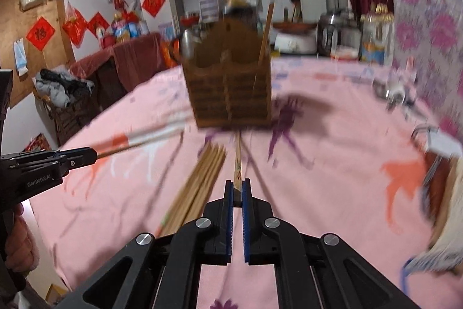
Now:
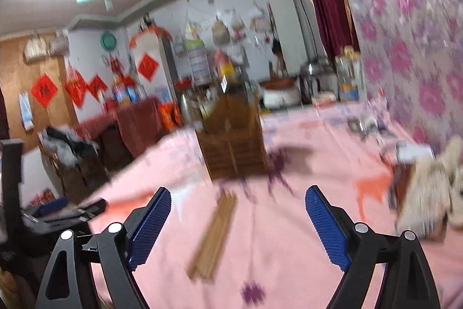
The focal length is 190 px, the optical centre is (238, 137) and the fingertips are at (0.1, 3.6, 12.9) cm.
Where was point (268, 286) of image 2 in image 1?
out of view
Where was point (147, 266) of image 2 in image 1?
[99, 236]
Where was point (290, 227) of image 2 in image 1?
[293, 216]
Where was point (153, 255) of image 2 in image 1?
[108, 221]
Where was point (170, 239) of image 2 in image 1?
[131, 201]
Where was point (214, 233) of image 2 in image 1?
[187, 199]
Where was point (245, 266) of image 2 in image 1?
[221, 271]
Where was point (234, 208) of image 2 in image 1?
[220, 169]
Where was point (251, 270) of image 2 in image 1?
[228, 278]
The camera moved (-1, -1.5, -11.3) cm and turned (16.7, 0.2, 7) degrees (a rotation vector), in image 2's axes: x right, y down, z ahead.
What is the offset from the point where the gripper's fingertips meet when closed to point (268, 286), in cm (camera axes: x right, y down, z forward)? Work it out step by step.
Match in image 1: out of view, so can't triangulate
Estimated depth: about 18.4 cm
Right of the camera: about 3.8 cm
Down from the camera: about 18.8 cm
Offset = (right, down, depth) - fingertips = (3.8, 18.8, 18.4) - (0.1, 3.6, 12.9) = (3.7, 15.2, 5.5) cm
Between the fingers? no
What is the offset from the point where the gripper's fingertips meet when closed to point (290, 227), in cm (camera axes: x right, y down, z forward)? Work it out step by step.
Match in image 1: (293, 216)
Lens distortion: too large to triangulate
Estimated depth: about 27.3 cm
Right of the camera: about 8.3 cm
Down from the camera: about 14.6 cm
Offset = (right, down, depth) - fingertips = (8.3, 14.6, 27.3) - (0.1, 3.6, 12.9) = (8.2, 11.0, 14.4) cm
Between the fingers? no
